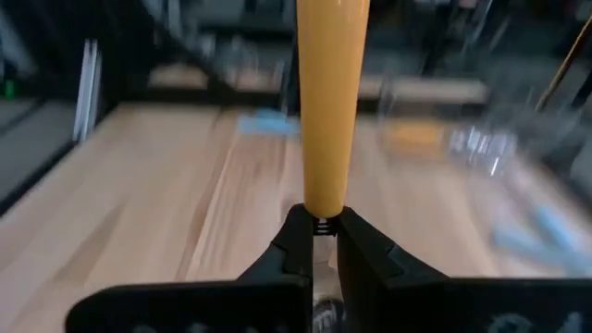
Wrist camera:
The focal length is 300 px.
What's the distance to pixel 317,162 from the camera position? -> Depth: 0.09 metres.
Is pixel 265,28 further back in the scene than pixel 302,192? (Y/N) -> Y
For this photo, is pixel 227,92 or pixel 546,192 closer to the camera? -> I'd say pixel 546,192.
pixel 549,71 vs pixel 89,128, which is further away -> My answer is pixel 549,71.
